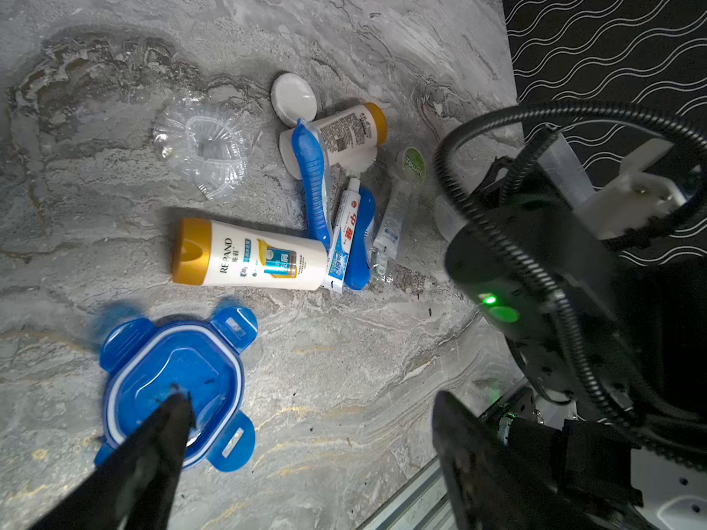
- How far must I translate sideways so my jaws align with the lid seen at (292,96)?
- Left 1.8 cm.
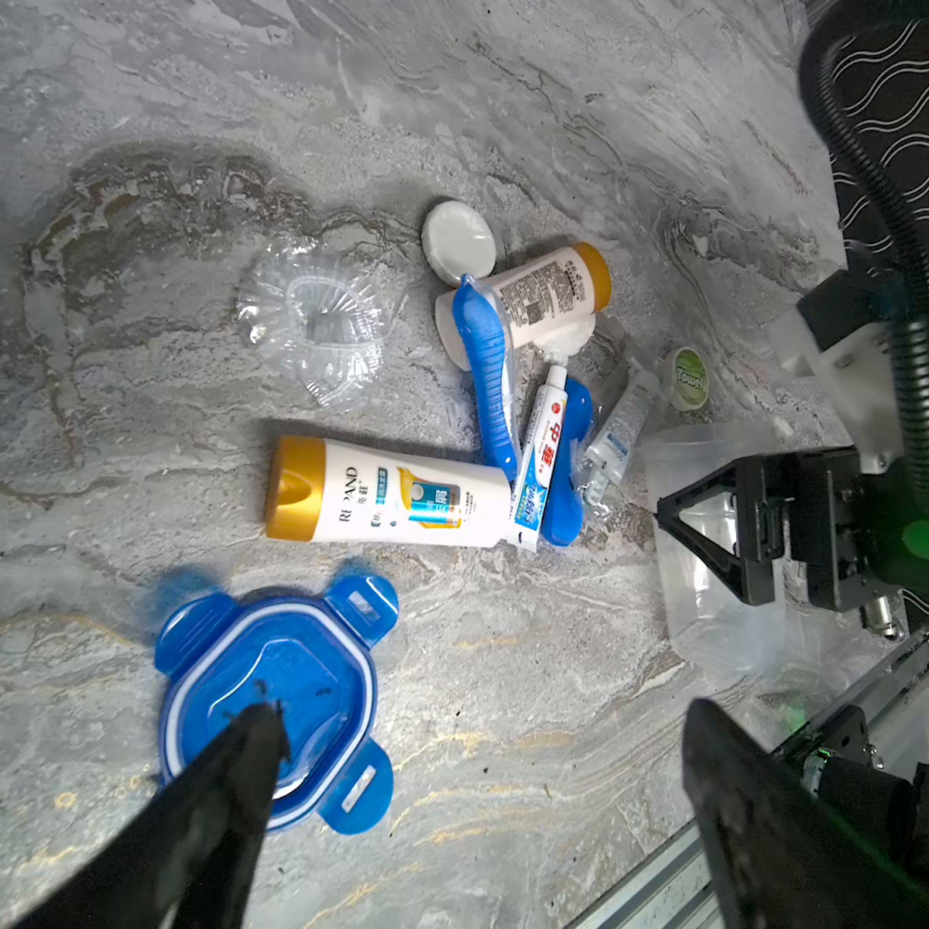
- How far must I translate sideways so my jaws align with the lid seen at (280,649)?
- Left 8.8 cm.
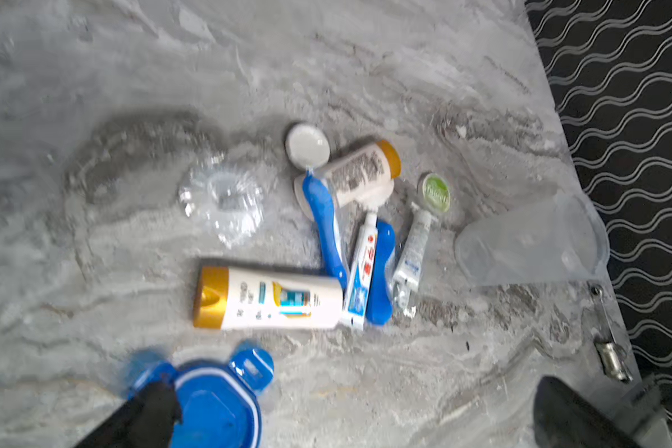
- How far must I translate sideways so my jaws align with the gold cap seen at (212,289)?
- Left 10.5 cm.
